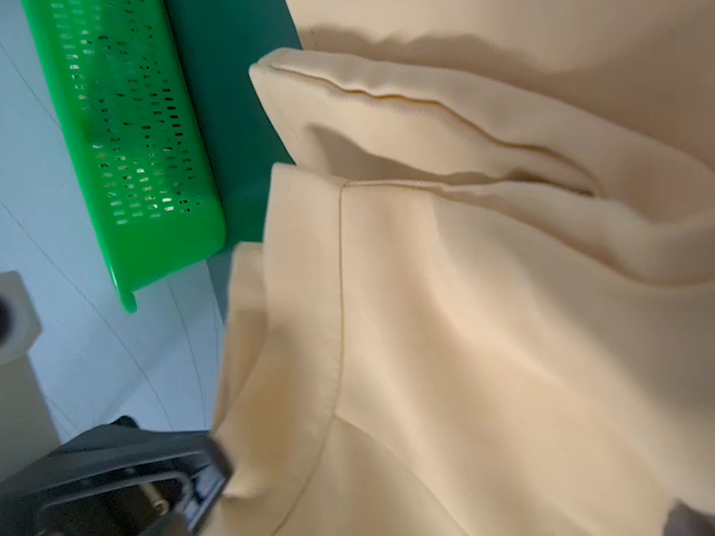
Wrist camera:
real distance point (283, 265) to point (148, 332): 22.4 in
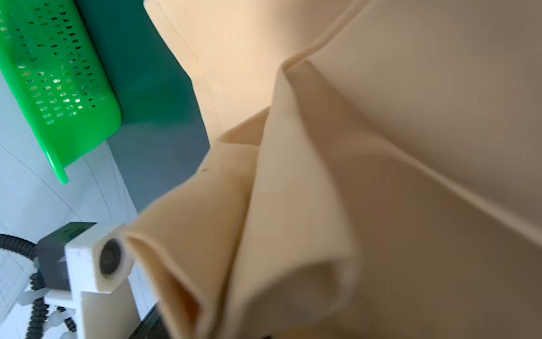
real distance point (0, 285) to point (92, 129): 16.4 in
